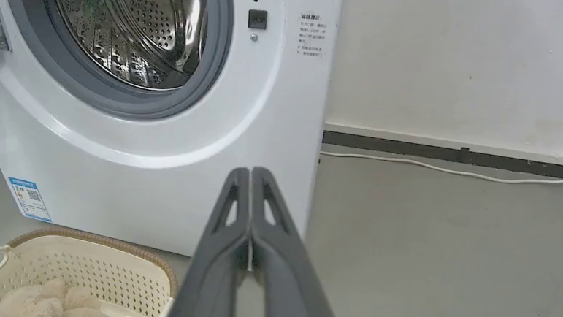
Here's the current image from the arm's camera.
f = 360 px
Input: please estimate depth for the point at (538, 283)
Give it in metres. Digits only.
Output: 0.74
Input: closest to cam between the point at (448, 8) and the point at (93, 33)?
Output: point at (93, 33)
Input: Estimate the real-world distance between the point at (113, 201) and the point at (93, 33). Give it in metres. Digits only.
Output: 0.31
